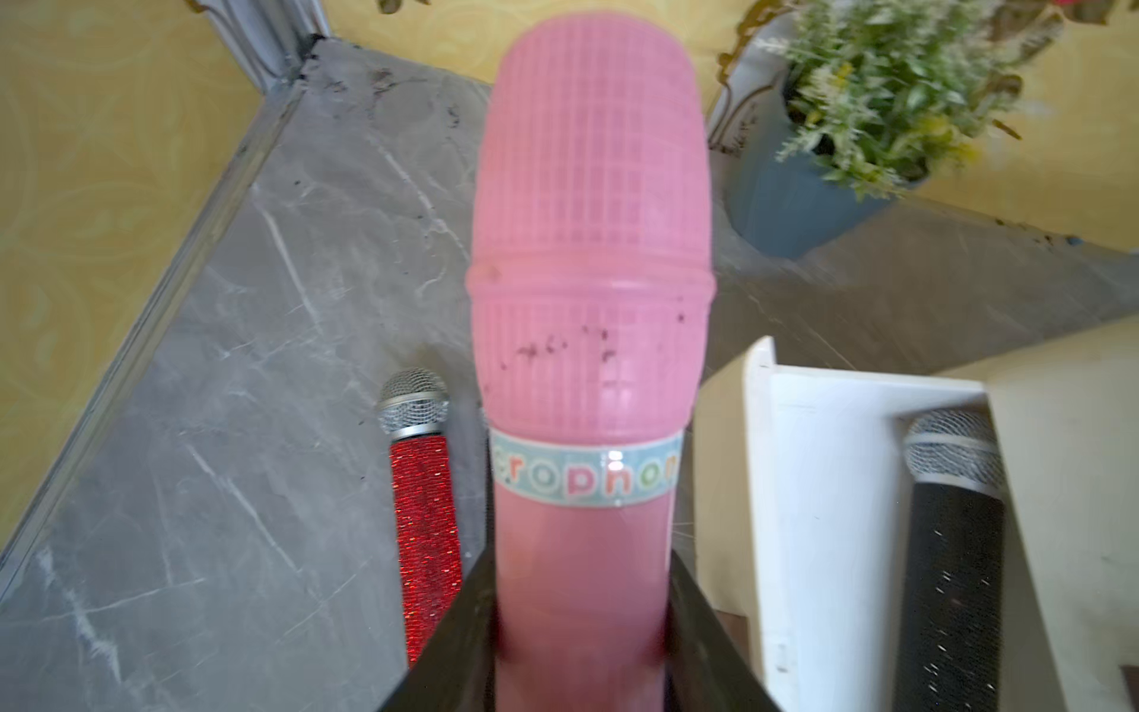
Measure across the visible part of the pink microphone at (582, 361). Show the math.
Real span ~ 4.1 cm
Edge pixels: (474, 361), (703, 361)
Span in pixels = 703 - 474 = 229 px
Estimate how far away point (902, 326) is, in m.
0.399
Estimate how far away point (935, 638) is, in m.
0.201
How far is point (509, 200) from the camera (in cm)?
6.5
